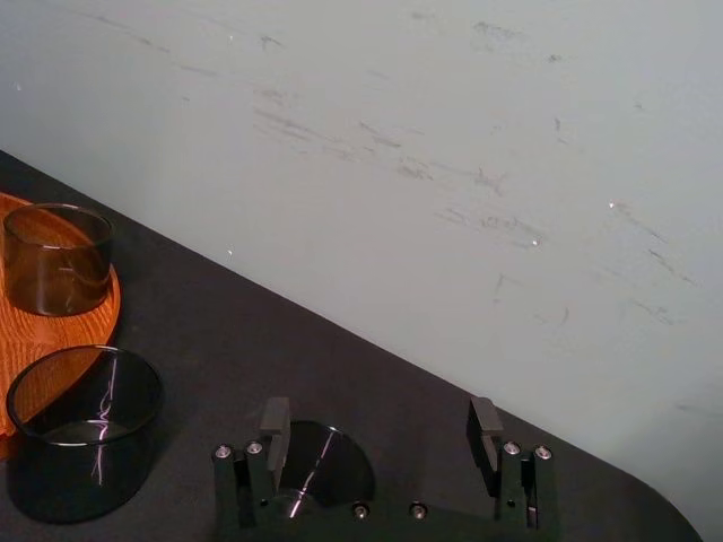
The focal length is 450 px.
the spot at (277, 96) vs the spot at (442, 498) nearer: spot at (442, 498)
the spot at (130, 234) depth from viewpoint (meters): 0.449
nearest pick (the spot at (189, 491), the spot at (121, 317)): spot at (189, 491)
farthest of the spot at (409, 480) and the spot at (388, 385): spot at (388, 385)
